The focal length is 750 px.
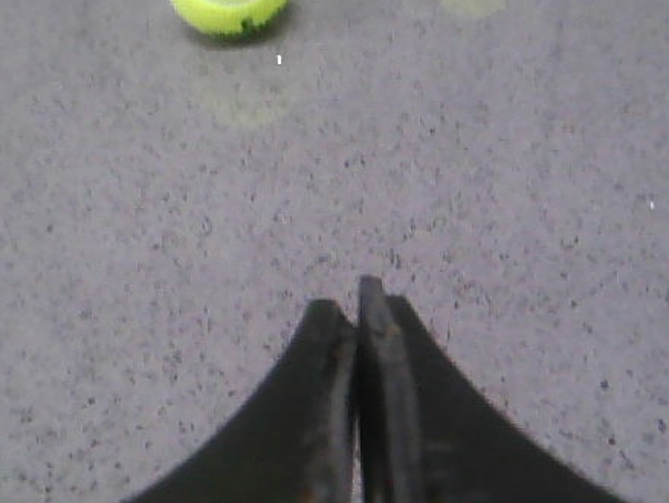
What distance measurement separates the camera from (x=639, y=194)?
1.001 feet

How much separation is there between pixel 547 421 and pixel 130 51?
31.3cm

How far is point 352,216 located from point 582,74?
150mm

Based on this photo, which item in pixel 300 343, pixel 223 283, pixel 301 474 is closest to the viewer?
pixel 301 474

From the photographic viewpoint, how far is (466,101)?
36.2 cm

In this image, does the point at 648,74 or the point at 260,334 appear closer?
the point at 260,334

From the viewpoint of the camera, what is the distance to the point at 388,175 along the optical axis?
33.0 centimetres

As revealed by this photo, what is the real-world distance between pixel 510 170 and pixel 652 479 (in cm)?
14.2

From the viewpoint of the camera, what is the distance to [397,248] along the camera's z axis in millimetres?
298

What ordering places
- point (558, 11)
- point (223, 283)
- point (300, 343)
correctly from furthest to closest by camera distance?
point (558, 11)
point (223, 283)
point (300, 343)

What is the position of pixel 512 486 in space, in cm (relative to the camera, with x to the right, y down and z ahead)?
(1.6, 2.1, 7.0)

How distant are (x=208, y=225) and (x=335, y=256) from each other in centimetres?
5.9

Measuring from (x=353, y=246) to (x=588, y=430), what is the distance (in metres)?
0.111

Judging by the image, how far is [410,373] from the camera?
0.309 ft

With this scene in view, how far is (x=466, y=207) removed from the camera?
0.311 metres

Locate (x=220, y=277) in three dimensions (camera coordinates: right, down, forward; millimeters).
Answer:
(-45, 10, 297)

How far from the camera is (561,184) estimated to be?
314 mm

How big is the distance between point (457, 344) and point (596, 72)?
0.600 ft

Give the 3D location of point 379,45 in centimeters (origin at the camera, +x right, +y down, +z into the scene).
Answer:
(2.5, -11.5, 40.8)

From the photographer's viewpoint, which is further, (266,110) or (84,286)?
(266,110)

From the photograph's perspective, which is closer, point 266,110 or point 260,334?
point 260,334

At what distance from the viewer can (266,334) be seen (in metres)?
0.276

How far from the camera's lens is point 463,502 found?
2.66 inches
